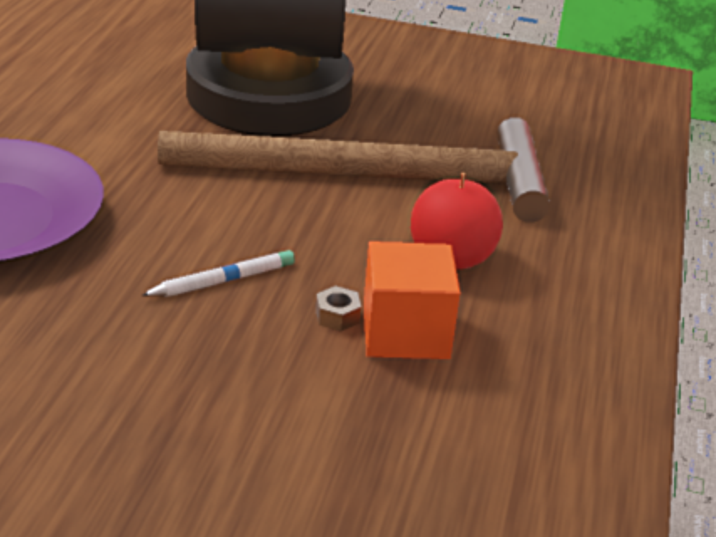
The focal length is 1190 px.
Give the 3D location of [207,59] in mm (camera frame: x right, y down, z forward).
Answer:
(-121, -167, 962)

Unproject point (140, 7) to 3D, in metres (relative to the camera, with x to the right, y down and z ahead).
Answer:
(-0.204, -0.243, 1.125)

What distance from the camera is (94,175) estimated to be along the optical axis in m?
0.832

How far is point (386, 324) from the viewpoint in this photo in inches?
27.73

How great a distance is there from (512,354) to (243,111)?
0.317m

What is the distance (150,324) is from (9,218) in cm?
14.9

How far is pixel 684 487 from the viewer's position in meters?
1.671

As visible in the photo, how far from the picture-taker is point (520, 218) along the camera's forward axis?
857 mm

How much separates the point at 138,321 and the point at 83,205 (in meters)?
0.118

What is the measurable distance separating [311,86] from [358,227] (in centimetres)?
15.4

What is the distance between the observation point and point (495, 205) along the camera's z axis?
78.2 centimetres

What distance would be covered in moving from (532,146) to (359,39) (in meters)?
0.265

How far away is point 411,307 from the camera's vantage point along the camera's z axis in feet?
2.290

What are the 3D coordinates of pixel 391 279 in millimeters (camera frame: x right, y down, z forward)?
(20, 6, 699)

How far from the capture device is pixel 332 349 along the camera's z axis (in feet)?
2.370

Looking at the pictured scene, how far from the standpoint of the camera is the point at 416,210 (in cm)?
78.5

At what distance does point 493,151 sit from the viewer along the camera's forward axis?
88.9 centimetres
